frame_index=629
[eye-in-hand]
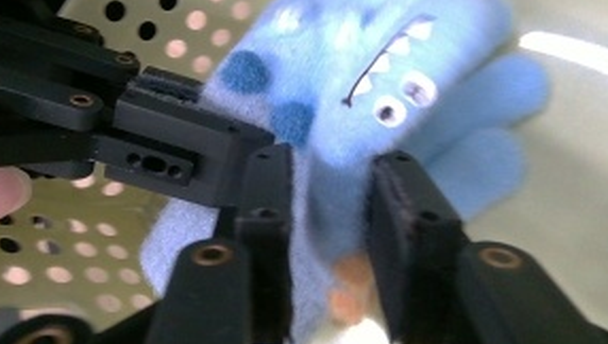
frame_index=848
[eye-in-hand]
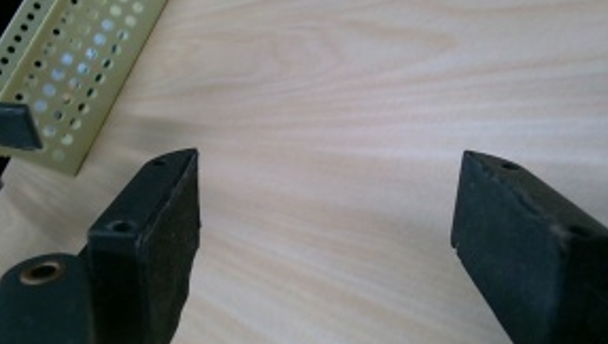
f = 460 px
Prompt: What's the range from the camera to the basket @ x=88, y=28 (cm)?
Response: 38.0 centimeters

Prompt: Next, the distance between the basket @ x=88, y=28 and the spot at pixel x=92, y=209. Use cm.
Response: 15.7 centimeters

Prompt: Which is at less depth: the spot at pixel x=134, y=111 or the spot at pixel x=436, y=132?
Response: the spot at pixel x=436, y=132

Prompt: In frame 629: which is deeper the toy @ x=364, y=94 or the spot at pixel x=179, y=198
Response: the spot at pixel x=179, y=198

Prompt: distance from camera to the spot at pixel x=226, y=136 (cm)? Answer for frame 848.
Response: 26.2 centimeters

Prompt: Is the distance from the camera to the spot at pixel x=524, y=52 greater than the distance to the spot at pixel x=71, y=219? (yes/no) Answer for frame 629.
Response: no

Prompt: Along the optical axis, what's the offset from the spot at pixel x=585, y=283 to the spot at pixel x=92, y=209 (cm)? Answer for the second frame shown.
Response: 27.7 centimeters

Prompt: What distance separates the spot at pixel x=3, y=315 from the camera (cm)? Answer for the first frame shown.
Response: 14.9 centimeters

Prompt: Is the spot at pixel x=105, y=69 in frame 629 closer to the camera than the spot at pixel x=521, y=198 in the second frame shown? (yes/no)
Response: no

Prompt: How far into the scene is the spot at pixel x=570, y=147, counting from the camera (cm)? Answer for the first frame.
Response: 14.2 centimeters

